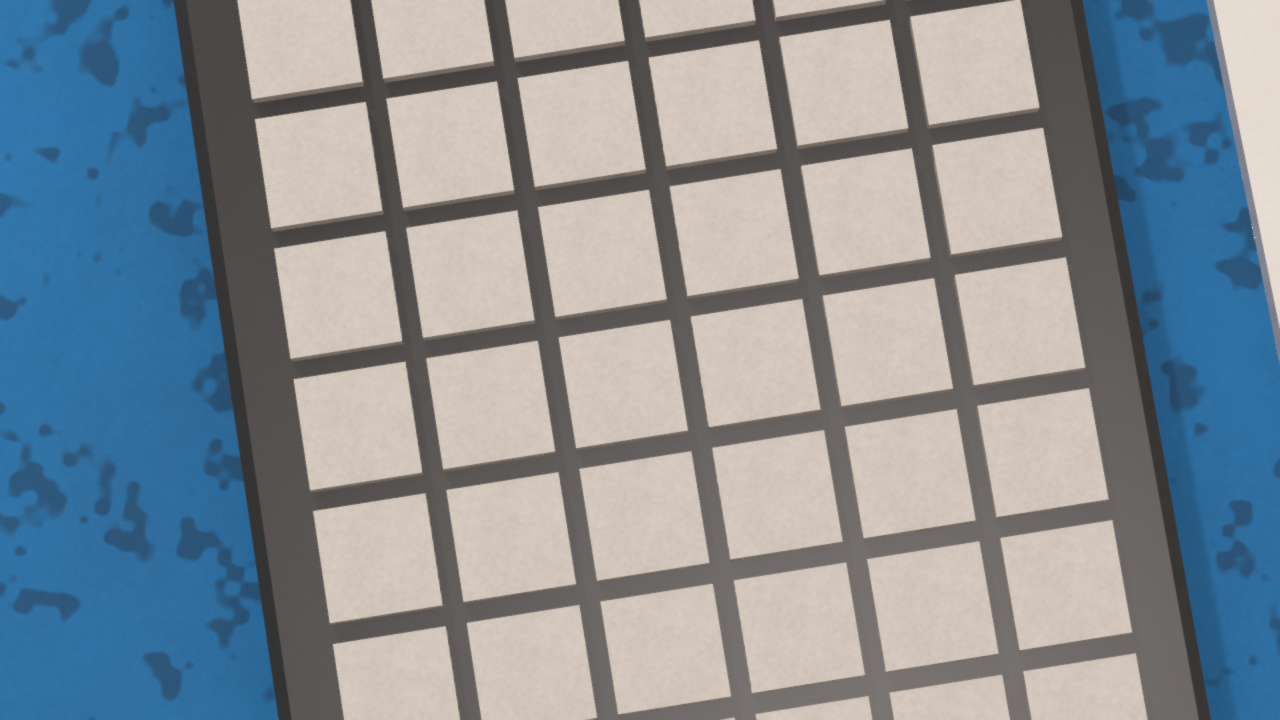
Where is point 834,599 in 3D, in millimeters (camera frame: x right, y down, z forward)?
(27, 34, 567)

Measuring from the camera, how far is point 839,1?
1.900 ft

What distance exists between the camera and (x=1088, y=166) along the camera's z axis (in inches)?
22.78

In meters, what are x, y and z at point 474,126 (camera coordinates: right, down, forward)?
(-0.024, -0.033, 0.577)

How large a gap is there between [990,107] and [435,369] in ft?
0.288

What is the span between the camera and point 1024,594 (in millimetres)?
567

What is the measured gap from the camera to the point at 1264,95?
0.588m

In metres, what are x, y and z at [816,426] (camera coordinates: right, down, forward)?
(0.025, 0.009, 0.573)

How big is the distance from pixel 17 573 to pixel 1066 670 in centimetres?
15.2

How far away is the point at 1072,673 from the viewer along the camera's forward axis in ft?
1.855

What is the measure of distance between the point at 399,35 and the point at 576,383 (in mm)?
56

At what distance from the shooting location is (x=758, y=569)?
1.872 ft

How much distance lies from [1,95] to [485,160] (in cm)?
7.5

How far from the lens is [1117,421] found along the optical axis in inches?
22.57

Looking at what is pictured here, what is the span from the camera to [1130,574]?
0.570m

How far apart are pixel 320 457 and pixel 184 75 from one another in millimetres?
60

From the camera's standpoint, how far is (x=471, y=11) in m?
0.579

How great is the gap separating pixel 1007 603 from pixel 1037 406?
28 millimetres
